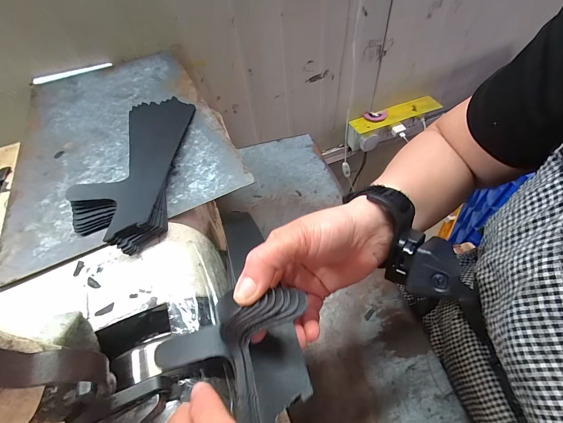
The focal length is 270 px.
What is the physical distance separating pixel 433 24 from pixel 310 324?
80.9 centimetres

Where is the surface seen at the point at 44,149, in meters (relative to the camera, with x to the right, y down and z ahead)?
(-0.311, -0.081, 0.358)

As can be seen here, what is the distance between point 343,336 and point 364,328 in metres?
0.027

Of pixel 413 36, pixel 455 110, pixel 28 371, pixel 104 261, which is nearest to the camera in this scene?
pixel 28 371

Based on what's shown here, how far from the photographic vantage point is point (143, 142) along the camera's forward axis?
336mm

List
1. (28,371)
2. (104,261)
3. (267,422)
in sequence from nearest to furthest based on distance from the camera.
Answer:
(28,371)
(267,422)
(104,261)

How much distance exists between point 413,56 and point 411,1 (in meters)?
0.128

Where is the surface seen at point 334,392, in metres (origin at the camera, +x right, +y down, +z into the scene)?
(0.056, 0.191, 0.288)

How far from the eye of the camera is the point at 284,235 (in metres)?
0.177

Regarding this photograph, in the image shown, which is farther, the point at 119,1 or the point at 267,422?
the point at 119,1

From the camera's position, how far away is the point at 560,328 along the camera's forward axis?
15.0 centimetres

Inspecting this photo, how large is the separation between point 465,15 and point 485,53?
0.592 ft

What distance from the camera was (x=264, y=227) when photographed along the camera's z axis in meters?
0.427

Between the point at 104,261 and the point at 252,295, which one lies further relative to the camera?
the point at 104,261

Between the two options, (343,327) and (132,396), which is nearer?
(132,396)

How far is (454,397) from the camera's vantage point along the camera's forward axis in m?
0.277

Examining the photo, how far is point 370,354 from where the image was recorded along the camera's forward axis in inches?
12.11

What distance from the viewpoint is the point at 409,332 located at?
318 millimetres

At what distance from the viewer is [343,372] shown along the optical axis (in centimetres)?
29.9

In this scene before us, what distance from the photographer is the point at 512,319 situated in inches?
6.62

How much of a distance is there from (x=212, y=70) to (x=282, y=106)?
0.193 metres

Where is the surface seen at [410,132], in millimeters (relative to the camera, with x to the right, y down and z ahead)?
(415, -253, 877)

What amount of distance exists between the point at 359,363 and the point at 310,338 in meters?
0.155
